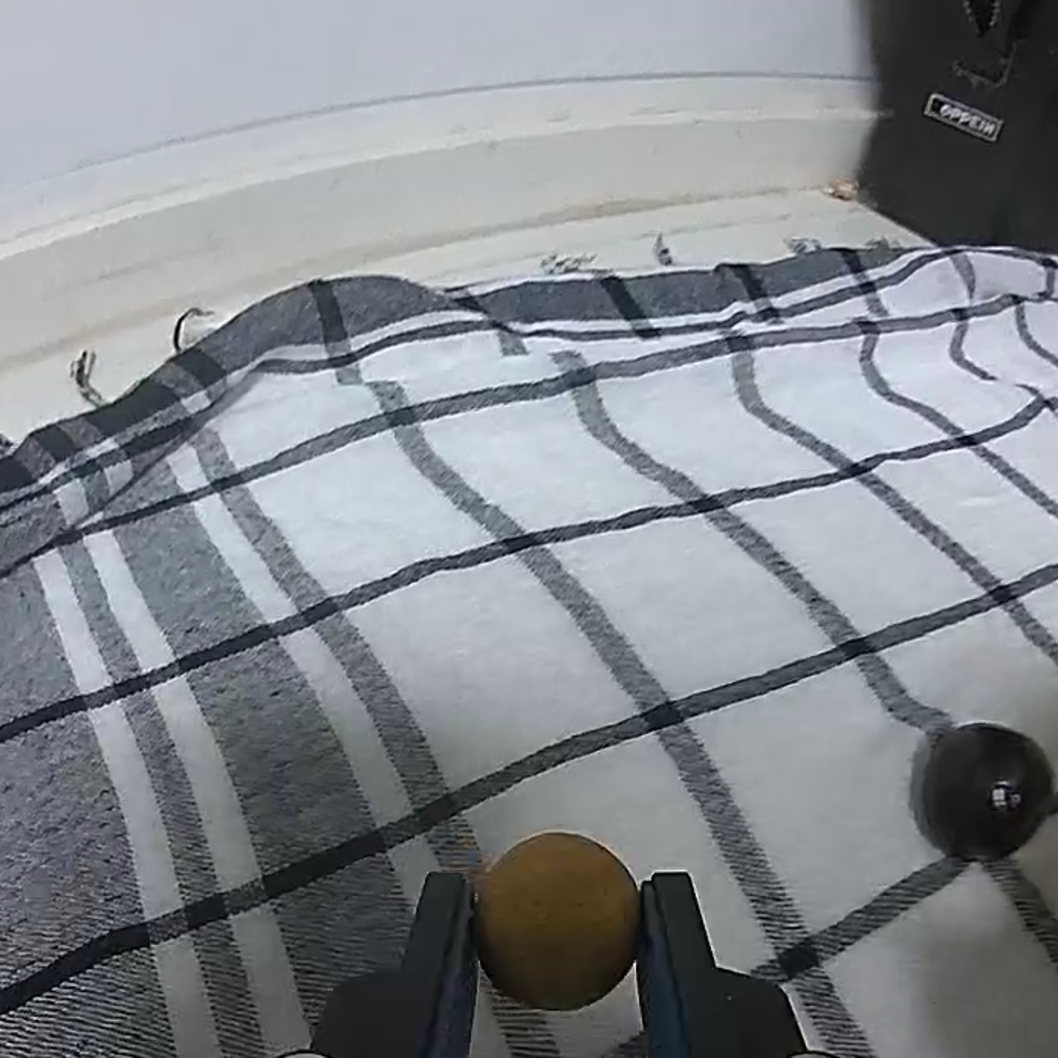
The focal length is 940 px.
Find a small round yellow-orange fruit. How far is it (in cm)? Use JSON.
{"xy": [561, 904], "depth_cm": 10.9}
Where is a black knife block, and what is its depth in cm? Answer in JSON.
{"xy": [1028, 152], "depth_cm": 35.1}
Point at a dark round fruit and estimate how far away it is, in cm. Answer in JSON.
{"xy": [986, 786], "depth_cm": 17.4}
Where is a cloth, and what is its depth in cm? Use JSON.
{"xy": [86, 759], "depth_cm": 18.6}
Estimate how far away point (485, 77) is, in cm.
33.5
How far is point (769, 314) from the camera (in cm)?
32.7
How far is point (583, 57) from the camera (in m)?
0.348
